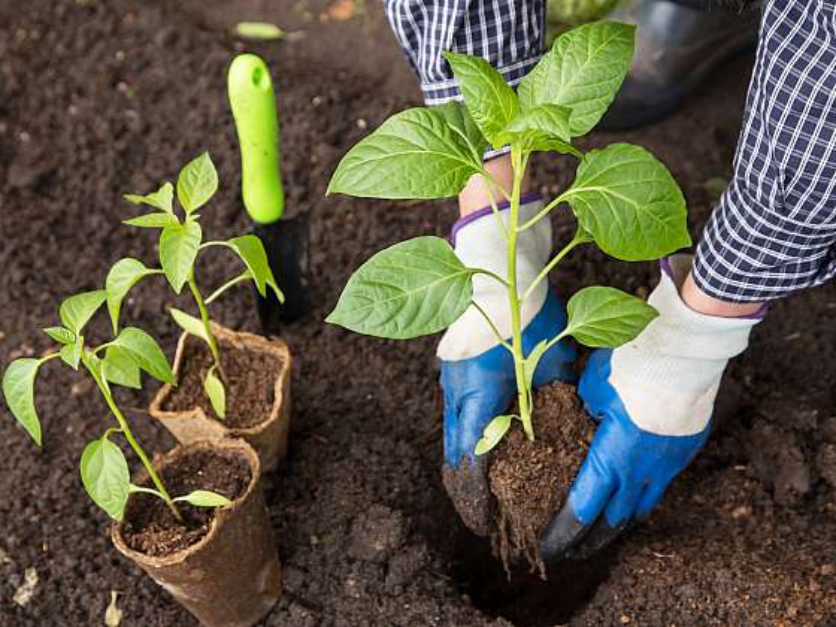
Which one's further back, the spot at <224, 203> or the loose soil clump near <538, 472>? the spot at <224, 203>
What's the length of the vector from the loose soil clump near <538, 472> to the blue gardening glove near <485, 357>? It's about 8.2 cm.
Give me the direct distance from the garden trowel near <269, 188> to the peat pot near <244, 393>. Around 13.7 cm, point to point.
what is distance of the blue gardening glove near <485, 357> to the camera Approximately 94.2 cm.
